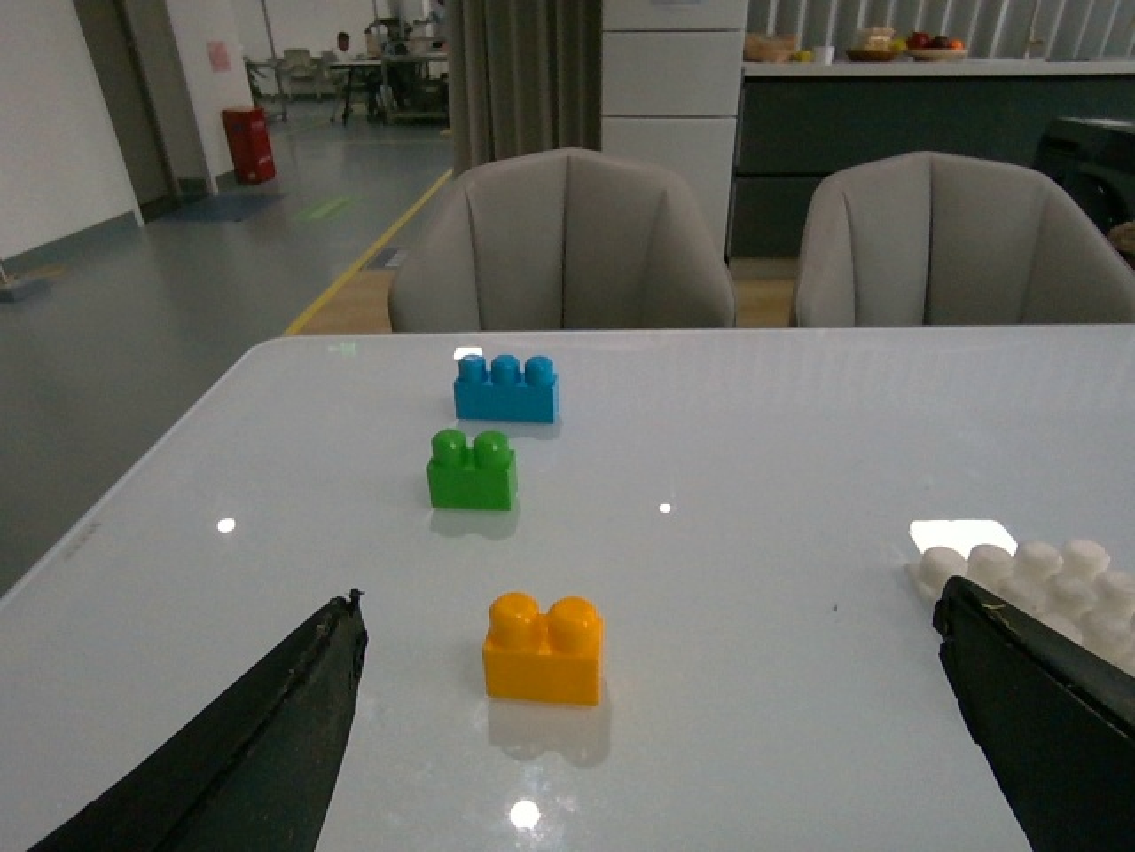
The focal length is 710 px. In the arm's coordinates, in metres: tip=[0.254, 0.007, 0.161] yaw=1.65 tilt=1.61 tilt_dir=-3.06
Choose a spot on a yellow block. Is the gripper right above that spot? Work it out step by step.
Yellow block: at (541, 646)
Where the gripper would land: below the picture
Gap right in the picture ≈ -0.015 m
Gap up in the picture ≈ 0.204 m
Picture right, in the arm's axes = (cos(yaw), sin(yaw)) = (cos(1.65), sin(1.65)) = (-0.079, 0.997)
Picture up, in the arm's axes = (-sin(yaw), cos(yaw)) = (-0.997, -0.079)
Move = gap right · picture right + gap up · picture up = -0.015 · (-0.079, 0.997) + 0.204 · (-0.997, -0.079) = (-0.202, -0.031) m
New position = tip + move = (0.254, 0.007) + (-0.202, -0.031) = (0.052, -0.024) m
Distance to move = √((-0.202)² + (-0.031)²) = 0.204 m
Lined up (within 0.02 m)? 0.204 ≥ 0.02, so no
